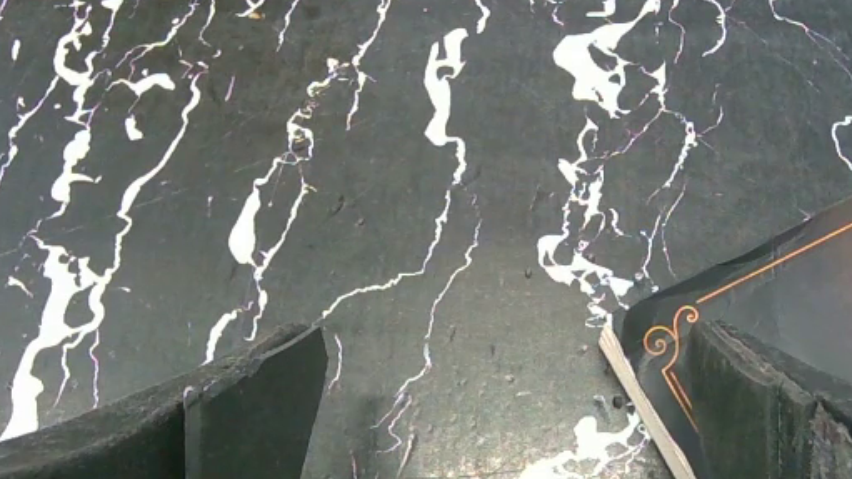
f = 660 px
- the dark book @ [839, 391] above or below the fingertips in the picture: Below
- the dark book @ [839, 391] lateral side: Right
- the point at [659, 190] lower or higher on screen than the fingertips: Higher
